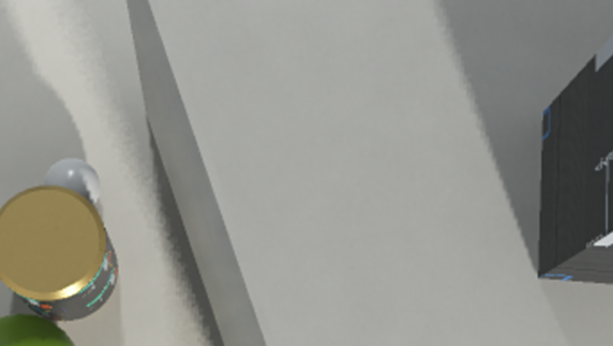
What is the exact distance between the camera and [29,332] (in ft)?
2.548

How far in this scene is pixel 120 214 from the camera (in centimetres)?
87.0

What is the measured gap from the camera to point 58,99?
88.8cm

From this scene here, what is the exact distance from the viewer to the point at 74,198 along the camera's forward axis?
759 mm

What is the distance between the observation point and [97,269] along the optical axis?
75.2 cm

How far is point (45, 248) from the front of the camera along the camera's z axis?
0.749m
